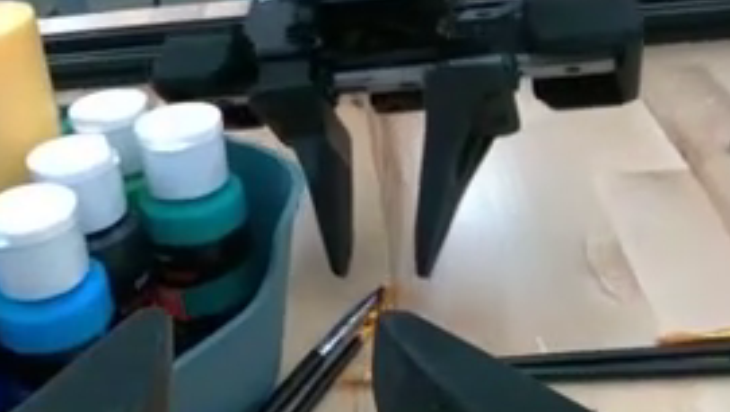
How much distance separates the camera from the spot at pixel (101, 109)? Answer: 276 mm
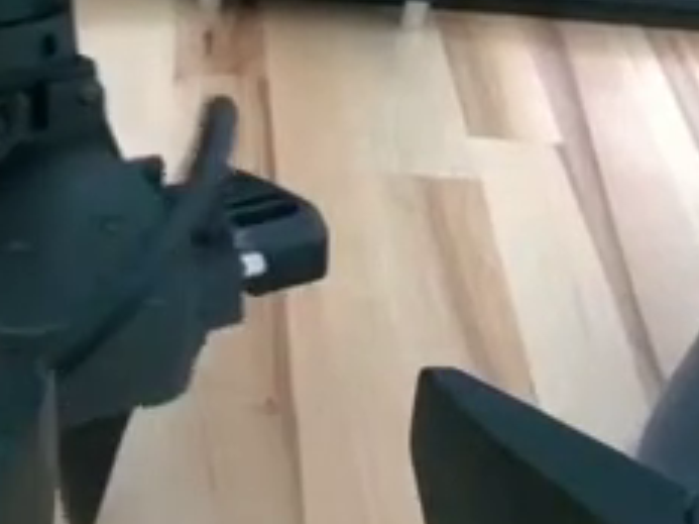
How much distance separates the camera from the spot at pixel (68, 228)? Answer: 189 mm
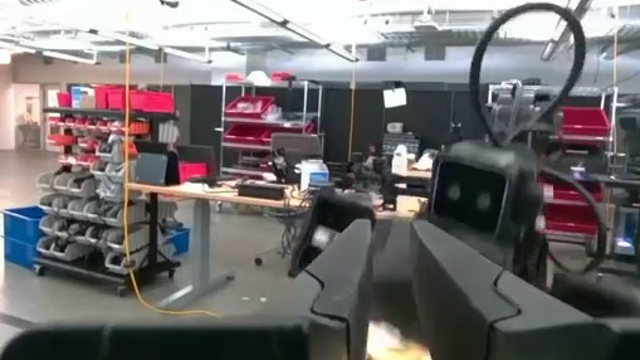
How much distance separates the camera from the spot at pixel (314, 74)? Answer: 5164 mm
